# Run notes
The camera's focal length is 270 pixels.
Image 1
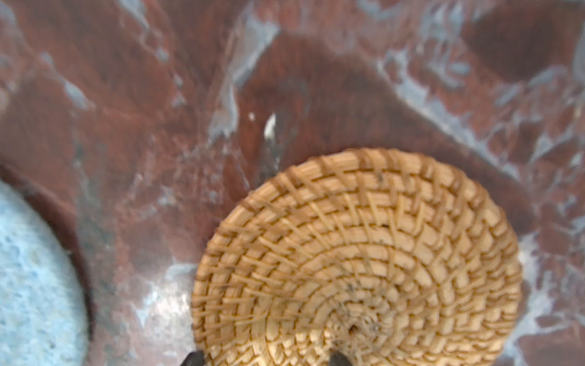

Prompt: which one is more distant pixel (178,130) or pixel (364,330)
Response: pixel (364,330)

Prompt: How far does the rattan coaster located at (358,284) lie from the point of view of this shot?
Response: 87 millimeters

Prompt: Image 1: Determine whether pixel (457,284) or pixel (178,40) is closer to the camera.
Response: pixel (178,40)

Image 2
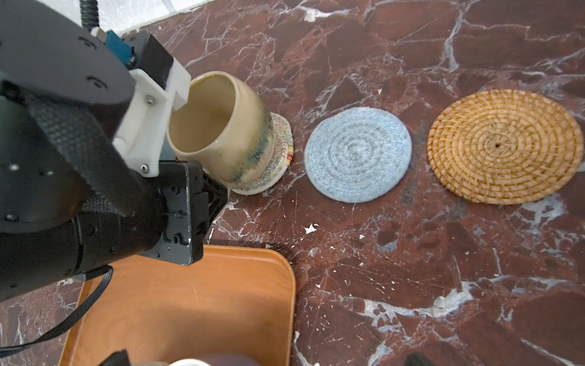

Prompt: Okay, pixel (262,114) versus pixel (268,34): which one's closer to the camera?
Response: pixel (262,114)

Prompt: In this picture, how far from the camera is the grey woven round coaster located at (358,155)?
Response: 301 millimeters

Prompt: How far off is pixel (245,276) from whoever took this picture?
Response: 289 millimeters

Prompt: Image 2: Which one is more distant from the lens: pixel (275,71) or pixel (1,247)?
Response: pixel (275,71)

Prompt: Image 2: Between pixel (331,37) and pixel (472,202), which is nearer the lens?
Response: pixel (472,202)

